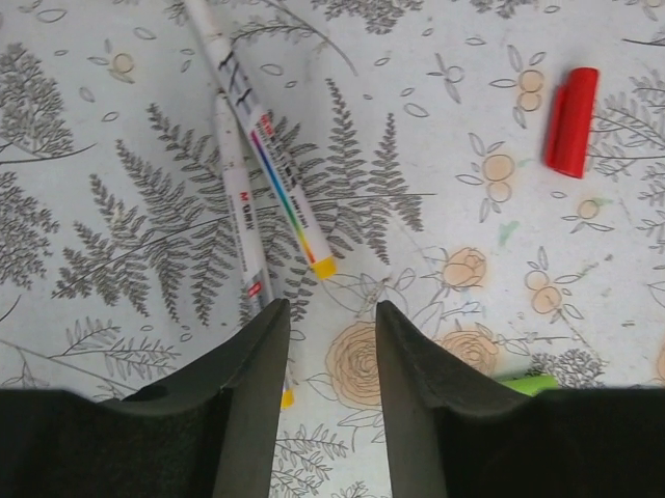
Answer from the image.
Query: How long is it, the red cap (millimetres)? Answer in a sentence.
Result: I'd put the red cap at 41 mm.
Query: If I drew a straight line from the red cap at pixel (575, 95) to the white pen at pixel (274, 158), how long would it be (millimetres)? Tell me briefly.
Result: Around 121 mm, point to point.
Query: distance camera the red cap
(Unit: millimetres) Tell me briefly.
Result: 175 mm.
